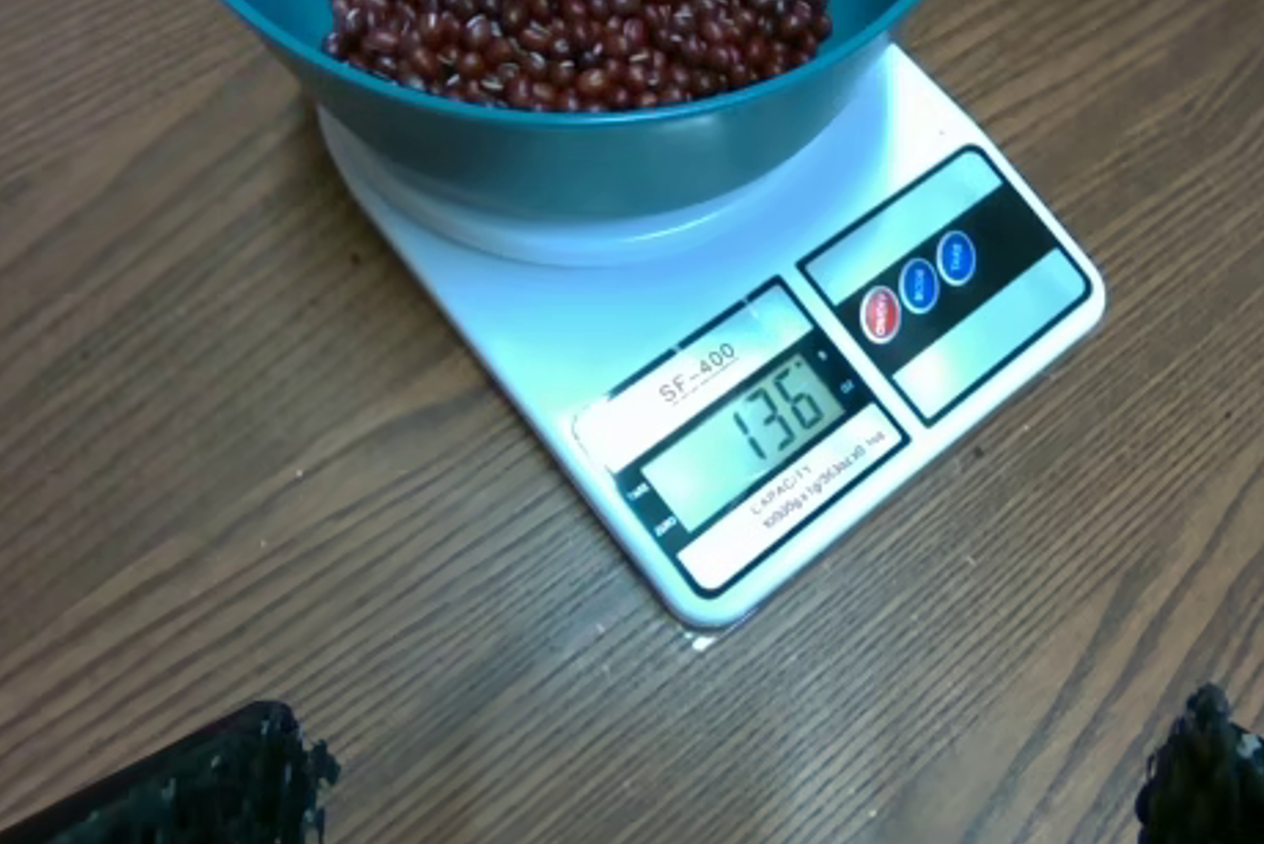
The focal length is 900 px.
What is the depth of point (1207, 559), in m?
0.24
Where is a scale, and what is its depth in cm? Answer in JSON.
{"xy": [748, 350], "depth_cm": 22.9}
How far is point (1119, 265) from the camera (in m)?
0.27
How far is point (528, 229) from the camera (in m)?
0.21
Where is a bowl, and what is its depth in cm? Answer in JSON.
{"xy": [545, 166], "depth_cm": 16.9}
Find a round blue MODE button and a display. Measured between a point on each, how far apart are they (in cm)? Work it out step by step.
Round blue MODE button: pixel (954, 246), depth ≈ 24.6 cm
Display: pixel (779, 413), depth ≈ 22.7 cm
Difference across the image ≈ 6.8 cm
Depth difference = 24.6 - 22.7 = 1.9 cm
Total distance = √(difference across the image² + depth difference²) = √(6.8² + 1.9²) = 7.1 cm
